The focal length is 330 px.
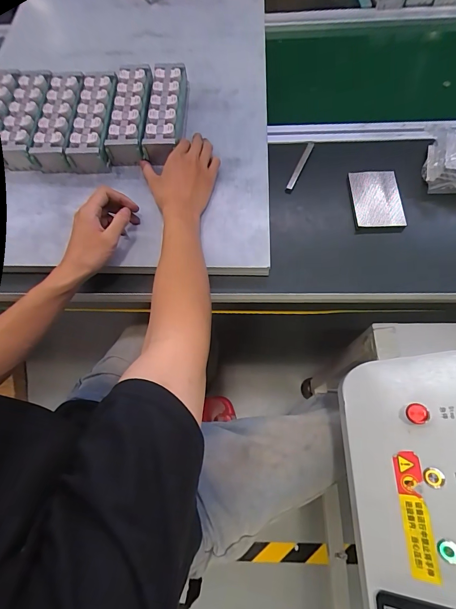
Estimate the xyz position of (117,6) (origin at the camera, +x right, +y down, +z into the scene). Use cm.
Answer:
(-25.5, -68.4, 75.3)

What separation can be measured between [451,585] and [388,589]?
0.219 ft

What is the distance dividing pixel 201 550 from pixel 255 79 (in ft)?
2.650

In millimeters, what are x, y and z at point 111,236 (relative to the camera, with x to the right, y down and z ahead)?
(-159, -93, 447)

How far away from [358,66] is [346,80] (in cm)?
6.2

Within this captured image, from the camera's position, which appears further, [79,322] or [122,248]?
[79,322]

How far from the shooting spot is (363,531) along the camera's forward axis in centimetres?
40.8

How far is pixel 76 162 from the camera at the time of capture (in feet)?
1.749

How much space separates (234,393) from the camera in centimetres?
118.7

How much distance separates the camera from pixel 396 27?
2.449 ft

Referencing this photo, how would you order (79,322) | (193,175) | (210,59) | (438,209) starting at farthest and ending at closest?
(79,322) > (210,59) > (438,209) > (193,175)

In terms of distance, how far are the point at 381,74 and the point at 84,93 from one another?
2.626 feet

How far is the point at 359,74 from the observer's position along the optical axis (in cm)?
90.3

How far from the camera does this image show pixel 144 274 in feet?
1.616

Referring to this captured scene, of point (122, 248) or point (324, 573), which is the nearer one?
point (122, 248)

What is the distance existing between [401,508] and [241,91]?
685 mm

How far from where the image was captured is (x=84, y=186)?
1.766 feet

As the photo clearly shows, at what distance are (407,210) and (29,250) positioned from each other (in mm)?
601

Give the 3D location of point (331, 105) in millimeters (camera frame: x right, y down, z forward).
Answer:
(327, -626, 1032)

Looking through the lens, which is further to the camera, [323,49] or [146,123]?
[323,49]

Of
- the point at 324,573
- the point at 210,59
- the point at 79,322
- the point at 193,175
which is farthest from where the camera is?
the point at 79,322

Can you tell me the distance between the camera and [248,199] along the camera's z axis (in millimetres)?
512

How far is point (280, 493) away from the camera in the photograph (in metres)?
0.513
